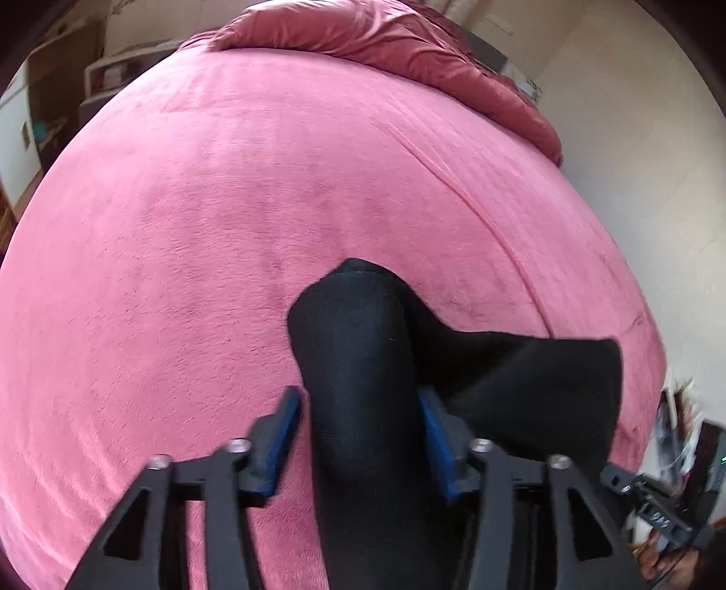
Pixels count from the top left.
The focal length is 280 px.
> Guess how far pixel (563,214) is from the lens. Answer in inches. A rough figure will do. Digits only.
21
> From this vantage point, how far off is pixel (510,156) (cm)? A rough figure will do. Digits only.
58
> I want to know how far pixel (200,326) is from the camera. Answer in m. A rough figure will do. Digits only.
0.15
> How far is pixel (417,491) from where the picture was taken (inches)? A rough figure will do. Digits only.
4
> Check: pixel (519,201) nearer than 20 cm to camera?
Nope
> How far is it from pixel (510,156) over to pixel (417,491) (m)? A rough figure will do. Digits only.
0.80
